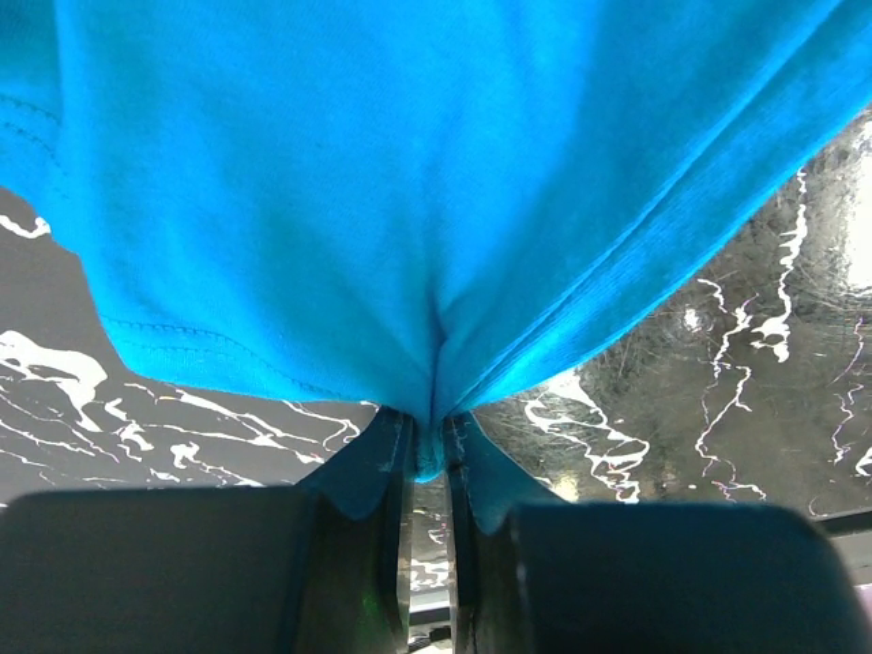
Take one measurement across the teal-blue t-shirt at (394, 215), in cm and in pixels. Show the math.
Actual size: about 15.3 cm
Edge pixels: (42, 215), (748, 215)
Size in the image = 748 - 42 = 706 px
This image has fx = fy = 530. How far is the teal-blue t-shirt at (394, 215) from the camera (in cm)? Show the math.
Distance from the camera = focal length * actual size / size in the image = 530 * 15.3 / 706 = 11.5 cm
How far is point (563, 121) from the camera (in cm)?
10.6
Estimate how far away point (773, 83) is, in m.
0.099
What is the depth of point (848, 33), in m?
0.095
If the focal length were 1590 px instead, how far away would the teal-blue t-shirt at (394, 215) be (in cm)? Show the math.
Distance from the camera = focal length * actual size / size in the image = 1590 * 15.3 / 706 = 34.5 cm
